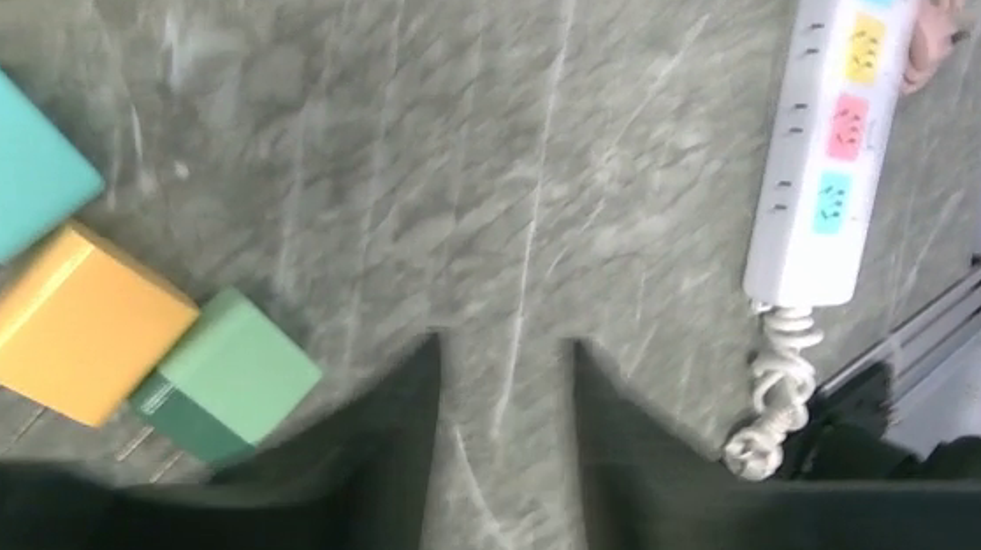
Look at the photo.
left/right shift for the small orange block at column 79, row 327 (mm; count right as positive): -115
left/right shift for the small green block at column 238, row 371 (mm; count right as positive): -85
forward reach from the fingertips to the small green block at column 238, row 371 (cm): 3
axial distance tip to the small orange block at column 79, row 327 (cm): 2
